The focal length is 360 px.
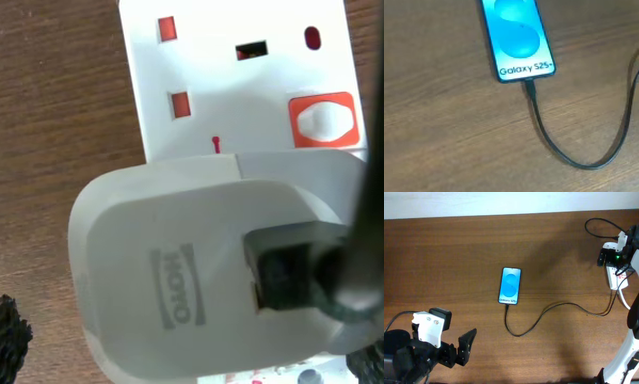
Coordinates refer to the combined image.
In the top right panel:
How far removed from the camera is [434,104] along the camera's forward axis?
0.43m

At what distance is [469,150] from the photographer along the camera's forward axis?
416mm

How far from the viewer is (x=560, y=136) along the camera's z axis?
435mm

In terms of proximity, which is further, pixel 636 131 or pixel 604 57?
pixel 604 57

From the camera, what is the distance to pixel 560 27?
1.639 feet

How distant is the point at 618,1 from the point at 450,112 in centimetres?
30.3

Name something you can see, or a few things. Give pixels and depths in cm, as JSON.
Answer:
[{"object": "charger", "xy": [590, 167], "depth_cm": 42.1}]

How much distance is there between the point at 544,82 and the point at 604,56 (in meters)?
0.10

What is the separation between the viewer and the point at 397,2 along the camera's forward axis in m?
0.48

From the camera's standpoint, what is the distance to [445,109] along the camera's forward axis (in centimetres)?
43.1

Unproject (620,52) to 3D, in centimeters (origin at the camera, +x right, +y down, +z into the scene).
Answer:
(15.4, -6.0, 49.5)

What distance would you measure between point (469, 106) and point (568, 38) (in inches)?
6.60

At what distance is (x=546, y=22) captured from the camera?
500mm

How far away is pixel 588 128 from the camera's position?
443mm

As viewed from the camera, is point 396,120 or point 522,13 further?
point 522,13

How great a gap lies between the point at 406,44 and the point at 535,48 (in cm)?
16.2

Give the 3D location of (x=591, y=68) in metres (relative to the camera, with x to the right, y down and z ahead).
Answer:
(0.108, -0.037, 0.479)

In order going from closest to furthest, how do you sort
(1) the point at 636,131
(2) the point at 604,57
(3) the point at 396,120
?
(3) the point at 396,120
(1) the point at 636,131
(2) the point at 604,57
